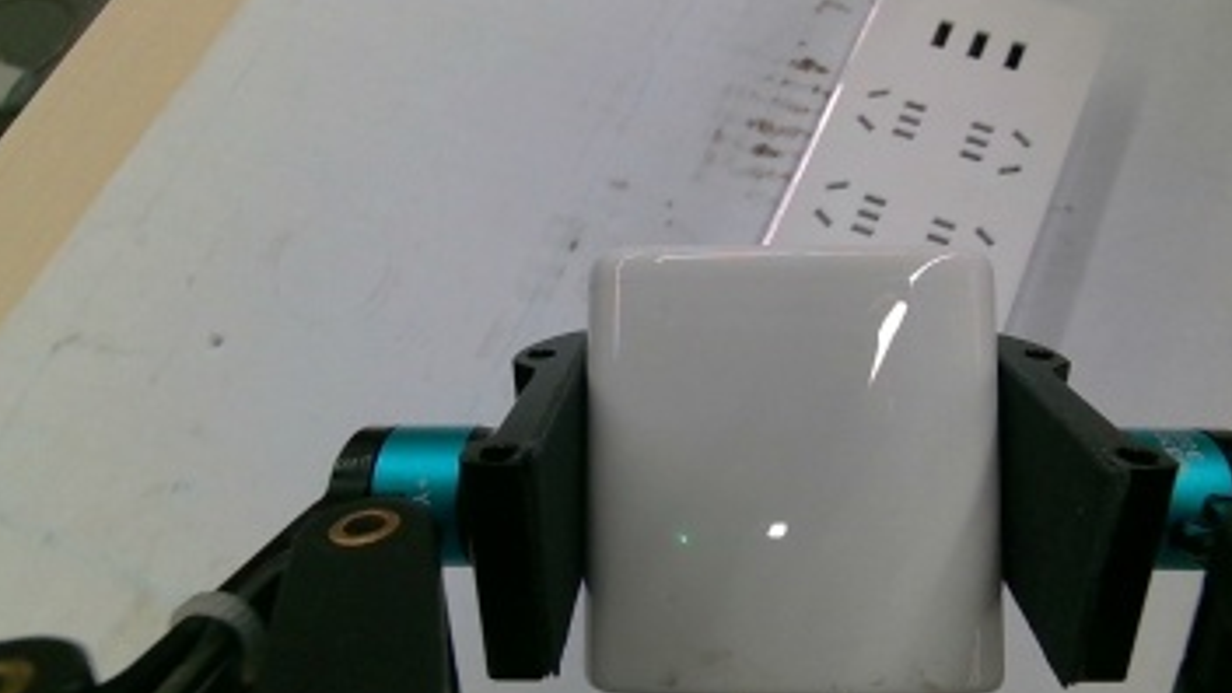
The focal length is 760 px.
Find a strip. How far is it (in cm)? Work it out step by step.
Position in the image: (953, 120)
Edges: (832, 95), (1060, 175)
Size in pixels = √((1060 − 832)² + (175 − 95)²) = 242 px
Real size ≈ 8.6 cm
Depth = focal length × real size / size in pixels = 760 × 8.6 / 242 = 27.0 cm
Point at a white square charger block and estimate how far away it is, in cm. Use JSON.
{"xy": [785, 470], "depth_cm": 8.8}
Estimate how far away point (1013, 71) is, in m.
0.280
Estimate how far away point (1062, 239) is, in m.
0.289
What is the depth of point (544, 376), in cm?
9.3
